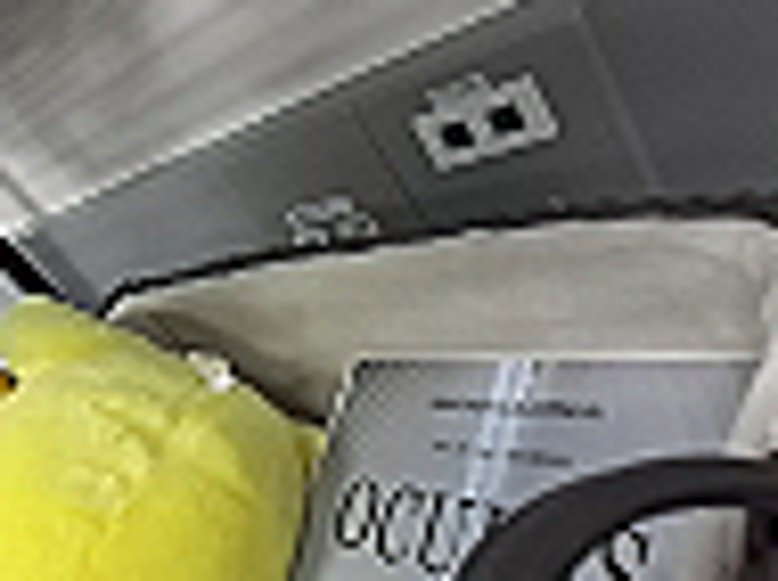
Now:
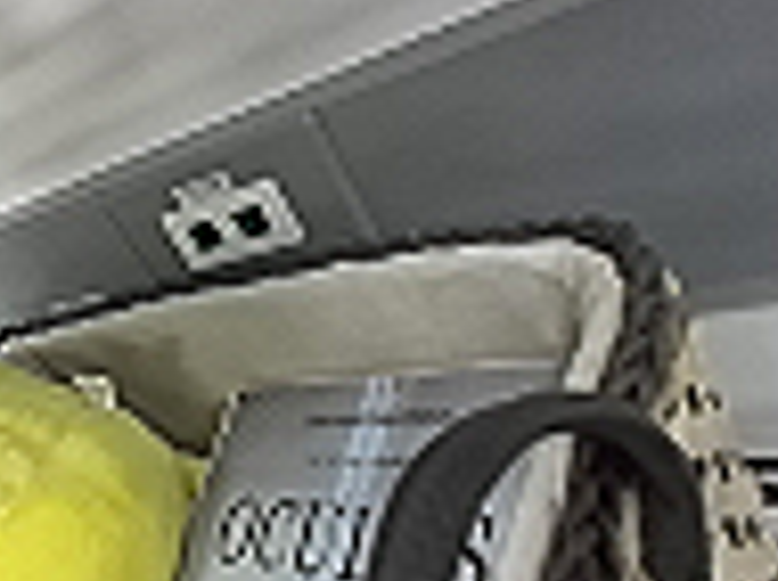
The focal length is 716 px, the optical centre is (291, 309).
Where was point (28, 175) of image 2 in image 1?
[265, 92]
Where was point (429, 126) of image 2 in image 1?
[706, 14]
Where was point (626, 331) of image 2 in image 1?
moved
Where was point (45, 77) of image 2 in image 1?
out of view
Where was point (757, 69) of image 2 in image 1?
out of view
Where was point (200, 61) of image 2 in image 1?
out of view
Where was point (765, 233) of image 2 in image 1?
out of view
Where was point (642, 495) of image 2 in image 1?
moved
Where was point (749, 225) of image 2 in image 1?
out of view
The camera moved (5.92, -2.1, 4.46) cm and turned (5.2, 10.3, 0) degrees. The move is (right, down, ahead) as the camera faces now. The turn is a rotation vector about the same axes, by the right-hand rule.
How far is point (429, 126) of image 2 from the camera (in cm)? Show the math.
Match in image 1: (706, 14)
Lens distortion: small
Without the rotation = (706, 14) rotated by (-5.2, -10.3, 0) degrees = (539, 107)
Disparity in x = 539 - 429 = 110 px
Pixels from centre = 539 - 291 = 248 px
Depth = (focal length × move right - pixels from centre × move ahead) / disparity = (716 × 5.92 - 248 × 4.46) / 110 = (4238.72 - 1106.08) / 110 = 3132.64 / 110 = 28.5 cm
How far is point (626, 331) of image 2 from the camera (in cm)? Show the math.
Match in image 1: it moved, so can't triangulate
Depth by eye ≈ 17.7 cm
